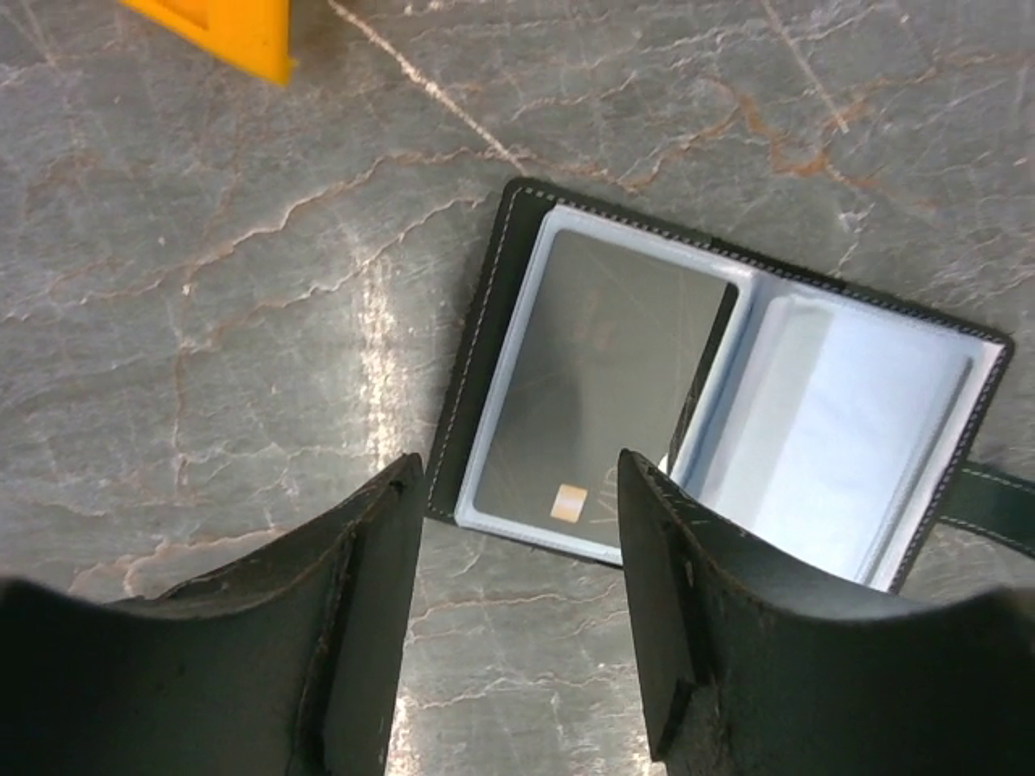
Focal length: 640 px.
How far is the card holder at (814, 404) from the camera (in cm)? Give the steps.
True size ≈ 15.6 cm
Opposite edges: (461, 341), (944, 486)
Apparent size = √((944 − 461)² + (486 − 341)²) = 504 px
Distance = focal length × true size / apparent size = 640 × 15.6 / 504 = 19.8 cm
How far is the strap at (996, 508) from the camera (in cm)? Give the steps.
True size ≈ 2.1 cm
Opposite edges: (986, 536), (1010, 476)
Apparent size = √((1010 − 986)² + (536 − 476)²) = 65 px
Distance = focal length × true size / apparent size = 640 × 2.1 / 65 = 20.7 cm
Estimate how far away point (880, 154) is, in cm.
17.7
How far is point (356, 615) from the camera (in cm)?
9.0
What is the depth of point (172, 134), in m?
0.170
